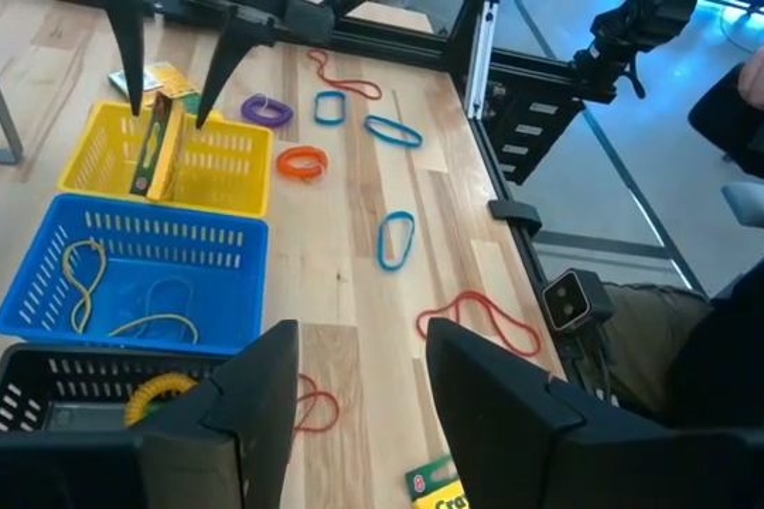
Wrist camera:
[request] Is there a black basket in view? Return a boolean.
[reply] True
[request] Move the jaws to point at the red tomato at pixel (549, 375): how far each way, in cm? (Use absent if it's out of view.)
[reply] absent
